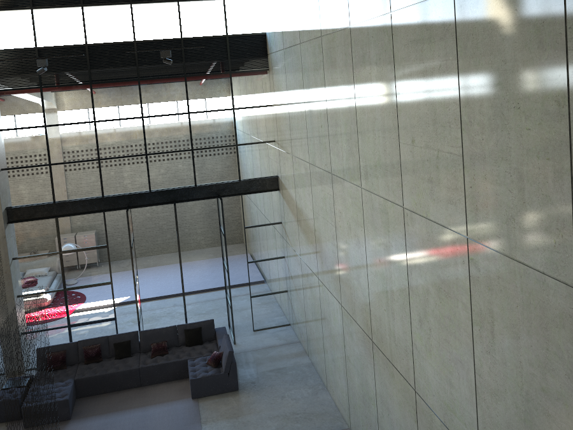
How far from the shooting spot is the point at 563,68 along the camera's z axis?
374 centimetres

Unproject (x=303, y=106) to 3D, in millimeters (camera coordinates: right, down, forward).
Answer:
(327, -2072, 10591)

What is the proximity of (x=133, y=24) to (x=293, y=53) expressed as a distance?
416 cm

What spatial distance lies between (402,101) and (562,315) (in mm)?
2929

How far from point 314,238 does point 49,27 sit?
24.7ft

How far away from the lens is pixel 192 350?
12880mm

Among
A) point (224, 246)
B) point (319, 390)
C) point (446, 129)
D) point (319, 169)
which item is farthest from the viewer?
point (224, 246)

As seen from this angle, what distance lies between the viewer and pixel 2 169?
12433 millimetres

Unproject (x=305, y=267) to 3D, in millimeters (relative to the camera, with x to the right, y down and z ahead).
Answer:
(398, 1107, 12272)

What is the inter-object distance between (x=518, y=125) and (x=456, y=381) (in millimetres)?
2971

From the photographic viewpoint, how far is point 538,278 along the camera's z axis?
4.45m

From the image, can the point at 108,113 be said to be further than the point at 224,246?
No

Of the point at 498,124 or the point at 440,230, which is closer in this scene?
the point at 498,124

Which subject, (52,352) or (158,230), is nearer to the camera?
(52,352)

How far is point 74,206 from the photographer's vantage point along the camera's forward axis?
42.6 feet

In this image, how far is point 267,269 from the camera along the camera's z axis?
14.4 meters

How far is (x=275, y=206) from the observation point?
14073 mm

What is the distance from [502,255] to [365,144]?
10.3 ft

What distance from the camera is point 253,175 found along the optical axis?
13778 mm

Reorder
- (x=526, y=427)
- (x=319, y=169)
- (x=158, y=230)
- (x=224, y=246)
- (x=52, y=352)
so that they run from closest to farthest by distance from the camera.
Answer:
(x=526, y=427) < (x=319, y=169) < (x=52, y=352) < (x=224, y=246) < (x=158, y=230)

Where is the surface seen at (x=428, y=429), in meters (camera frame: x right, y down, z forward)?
(1.66, 2.47, 7.03)

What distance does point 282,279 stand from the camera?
14.5 m

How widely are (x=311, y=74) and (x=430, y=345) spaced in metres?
5.15
